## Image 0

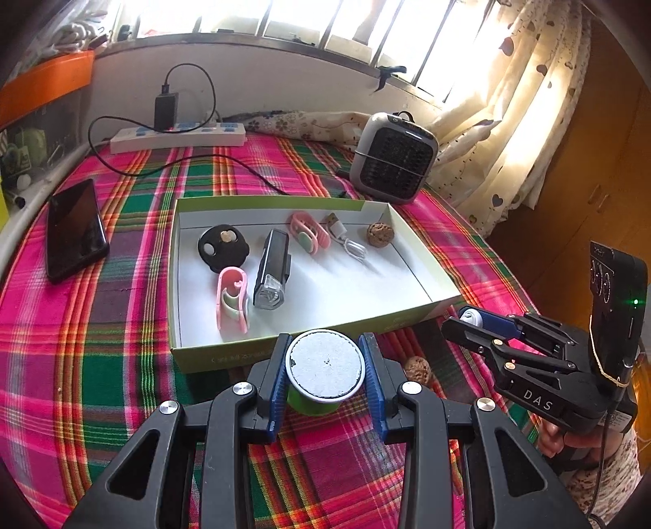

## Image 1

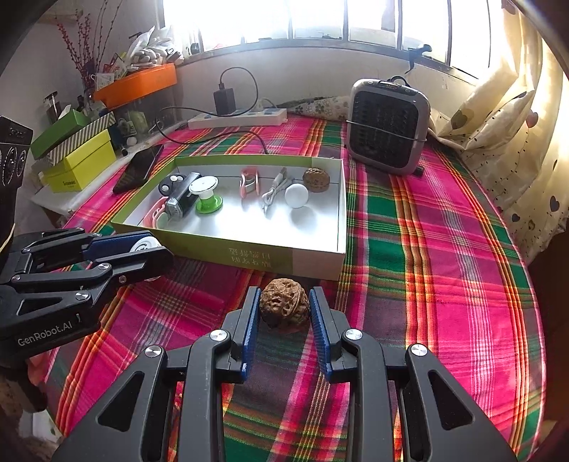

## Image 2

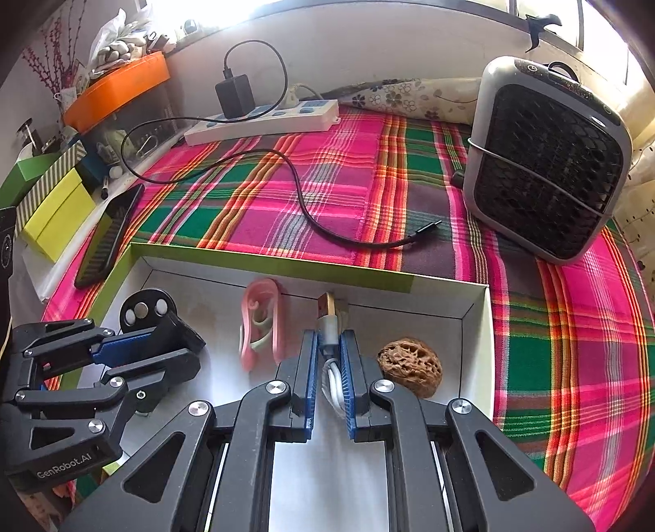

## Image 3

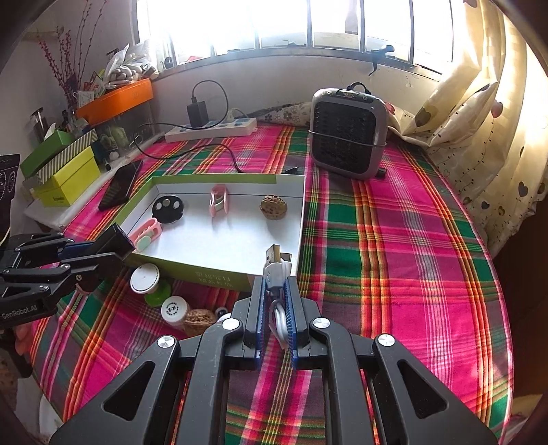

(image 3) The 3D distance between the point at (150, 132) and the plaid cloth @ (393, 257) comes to 758 mm.
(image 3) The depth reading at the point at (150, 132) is 579 mm.
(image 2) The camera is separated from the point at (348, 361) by 95 mm.
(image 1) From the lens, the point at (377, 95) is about 223 mm away.
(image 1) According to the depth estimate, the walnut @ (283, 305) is 101 mm from the camera.
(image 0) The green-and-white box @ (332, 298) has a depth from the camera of 212 mm.
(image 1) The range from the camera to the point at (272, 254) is 161 mm.
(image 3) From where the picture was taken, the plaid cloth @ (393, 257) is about 201 mm away.
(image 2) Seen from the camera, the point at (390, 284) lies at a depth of 117 mm.
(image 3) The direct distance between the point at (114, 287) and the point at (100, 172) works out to 450 mm.
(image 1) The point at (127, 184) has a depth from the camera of 300 mm.
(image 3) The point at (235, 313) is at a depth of 88 mm.
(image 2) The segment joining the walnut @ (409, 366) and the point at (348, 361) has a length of 26 mm.
